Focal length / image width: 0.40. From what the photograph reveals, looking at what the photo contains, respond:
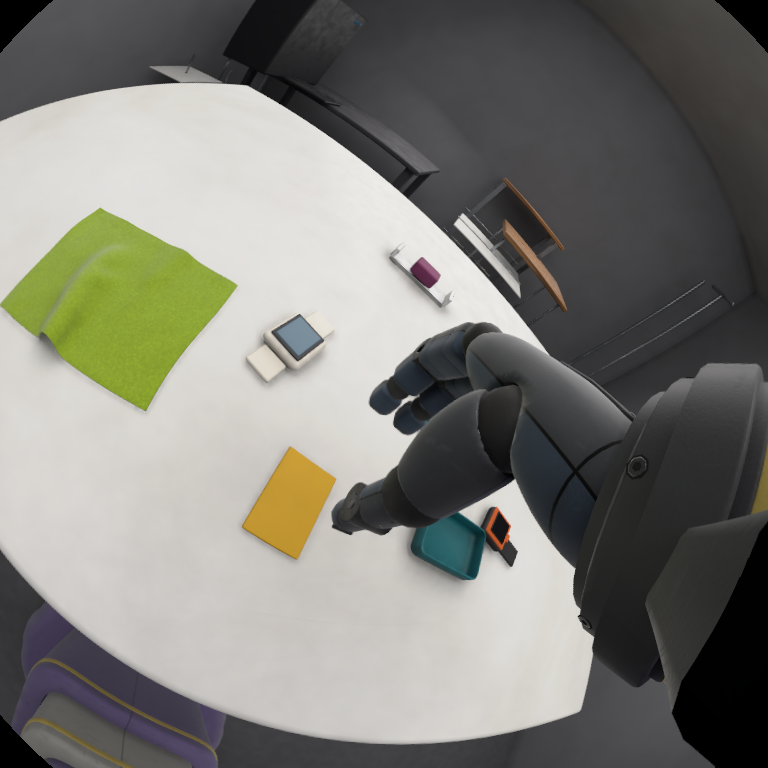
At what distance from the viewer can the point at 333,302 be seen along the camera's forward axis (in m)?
0.368

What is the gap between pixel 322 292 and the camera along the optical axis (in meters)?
0.364

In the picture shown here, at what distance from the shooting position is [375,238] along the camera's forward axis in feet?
1.682

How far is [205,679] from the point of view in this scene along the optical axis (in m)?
0.116

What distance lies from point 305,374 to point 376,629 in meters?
0.256

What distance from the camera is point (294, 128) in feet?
1.874

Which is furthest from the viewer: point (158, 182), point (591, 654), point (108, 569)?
point (591, 654)

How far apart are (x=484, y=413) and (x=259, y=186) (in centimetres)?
49.6

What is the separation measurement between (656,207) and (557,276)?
3.575ft

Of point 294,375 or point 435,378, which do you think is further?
point 294,375

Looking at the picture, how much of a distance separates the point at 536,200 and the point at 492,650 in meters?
2.506

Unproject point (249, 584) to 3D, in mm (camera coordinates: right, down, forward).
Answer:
(-100, 149, 178)

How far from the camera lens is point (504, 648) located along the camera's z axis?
0.279 m

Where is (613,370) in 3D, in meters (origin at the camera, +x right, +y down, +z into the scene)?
(2.238, -0.132, 2.395)

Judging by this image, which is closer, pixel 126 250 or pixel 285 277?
pixel 126 250

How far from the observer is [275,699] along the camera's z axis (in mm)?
133

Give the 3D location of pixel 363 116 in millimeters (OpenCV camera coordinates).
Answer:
(-123, -1599, 1331)

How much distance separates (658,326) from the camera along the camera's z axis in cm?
193.1

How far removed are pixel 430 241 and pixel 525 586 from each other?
72.8cm

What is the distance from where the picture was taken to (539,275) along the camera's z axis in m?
1.488

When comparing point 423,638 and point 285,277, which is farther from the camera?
point 285,277

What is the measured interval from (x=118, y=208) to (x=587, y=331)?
9.789 ft

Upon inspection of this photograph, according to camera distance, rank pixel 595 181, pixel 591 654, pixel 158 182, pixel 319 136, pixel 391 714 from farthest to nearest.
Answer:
pixel 595 181
pixel 319 136
pixel 591 654
pixel 158 182
pixel 391 714
